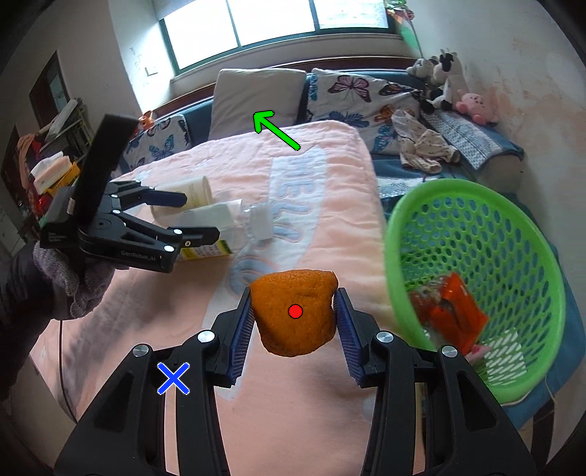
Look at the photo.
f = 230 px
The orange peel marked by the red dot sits 4 inches from the camera.
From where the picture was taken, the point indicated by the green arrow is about 40 inches away.
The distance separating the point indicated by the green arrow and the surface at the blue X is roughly 46 inches.
